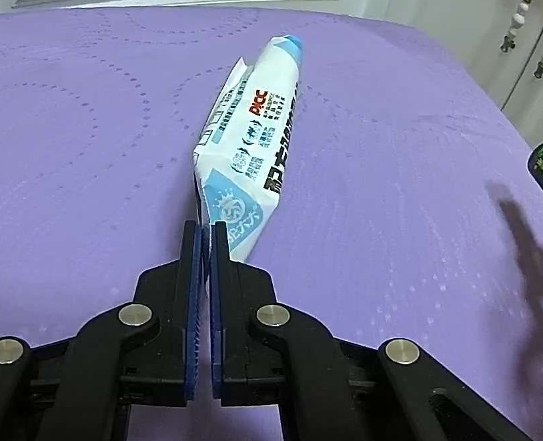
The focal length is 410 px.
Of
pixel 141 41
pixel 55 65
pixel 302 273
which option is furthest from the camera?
pixel 141 41

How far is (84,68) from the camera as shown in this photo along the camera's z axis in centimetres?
24.7

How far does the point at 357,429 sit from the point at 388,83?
29.2 centimetres

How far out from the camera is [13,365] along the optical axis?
58 millimetres

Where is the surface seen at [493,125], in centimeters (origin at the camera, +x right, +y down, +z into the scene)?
(18.7, -6.8, 30.1)

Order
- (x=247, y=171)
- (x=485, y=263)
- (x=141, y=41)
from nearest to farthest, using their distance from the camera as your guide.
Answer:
(x=247, y=171) → (x=485, y=263) → (x=141, y=41)

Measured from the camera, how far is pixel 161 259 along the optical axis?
0.594 ft

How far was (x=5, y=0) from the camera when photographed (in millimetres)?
472

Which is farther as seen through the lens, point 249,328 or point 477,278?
point 477,278

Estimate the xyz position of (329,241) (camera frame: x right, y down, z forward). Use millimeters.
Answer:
(29, 11, 204)

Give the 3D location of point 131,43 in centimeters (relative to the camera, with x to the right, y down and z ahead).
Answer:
(-10.3, -13.1, 27.4)

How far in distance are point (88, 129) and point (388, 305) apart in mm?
187

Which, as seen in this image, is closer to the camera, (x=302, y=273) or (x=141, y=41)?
(x=302, y=273)

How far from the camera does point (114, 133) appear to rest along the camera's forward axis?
0.713 ft

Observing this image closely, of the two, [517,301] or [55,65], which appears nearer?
[517,301]

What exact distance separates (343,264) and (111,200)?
0.117 meters

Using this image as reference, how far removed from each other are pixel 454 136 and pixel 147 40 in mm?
241

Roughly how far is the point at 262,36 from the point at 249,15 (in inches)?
1.54

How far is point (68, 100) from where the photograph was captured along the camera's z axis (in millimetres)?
225

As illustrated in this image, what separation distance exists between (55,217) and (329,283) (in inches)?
5.21

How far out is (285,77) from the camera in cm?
17.2

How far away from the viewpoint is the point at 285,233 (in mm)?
203

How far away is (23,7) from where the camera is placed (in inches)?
19.68
